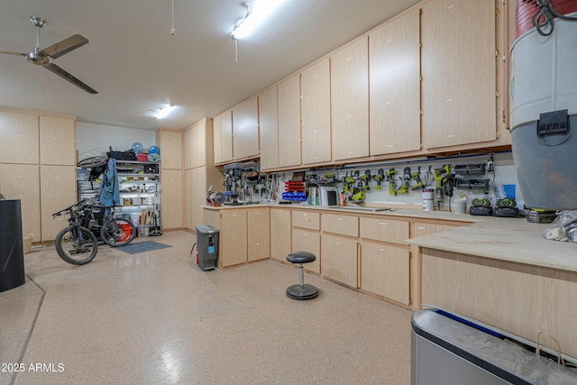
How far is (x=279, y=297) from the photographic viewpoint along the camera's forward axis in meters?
2.98

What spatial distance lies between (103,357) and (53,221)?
5672 mm

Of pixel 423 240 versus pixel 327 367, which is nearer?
pixel 423 240

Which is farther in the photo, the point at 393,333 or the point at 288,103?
the point at 288,103

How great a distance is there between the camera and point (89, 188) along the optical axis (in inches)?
264

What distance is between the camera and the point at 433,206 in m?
2.94

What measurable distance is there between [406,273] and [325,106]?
2.42 m

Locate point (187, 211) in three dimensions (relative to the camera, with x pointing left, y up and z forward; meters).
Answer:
(2.97, -0.56, 7.66)

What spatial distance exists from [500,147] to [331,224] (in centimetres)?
193

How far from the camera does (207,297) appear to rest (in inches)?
119

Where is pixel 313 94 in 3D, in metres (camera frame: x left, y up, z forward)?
(-0.37, 1.49, 3.92)

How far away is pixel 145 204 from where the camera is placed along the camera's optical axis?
7.47m

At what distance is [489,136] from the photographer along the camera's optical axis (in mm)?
2258

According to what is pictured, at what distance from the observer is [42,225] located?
5.85m

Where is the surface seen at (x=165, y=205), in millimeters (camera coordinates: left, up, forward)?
(3558, -365, 7488)

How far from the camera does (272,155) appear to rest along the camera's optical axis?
472cm

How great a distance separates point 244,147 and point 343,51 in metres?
2.78

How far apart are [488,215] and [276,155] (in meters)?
3.18

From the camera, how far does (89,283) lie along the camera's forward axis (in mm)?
3496

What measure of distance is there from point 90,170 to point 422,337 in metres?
7.84

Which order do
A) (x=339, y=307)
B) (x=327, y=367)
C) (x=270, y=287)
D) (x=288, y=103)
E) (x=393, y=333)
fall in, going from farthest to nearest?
1. (x=288, y=103)
2. (x=270, y=287)
3. (x=339, y=307)
4. (x=393, y=333)
5. (x=327, y=367)

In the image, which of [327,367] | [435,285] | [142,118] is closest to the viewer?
[435,285]
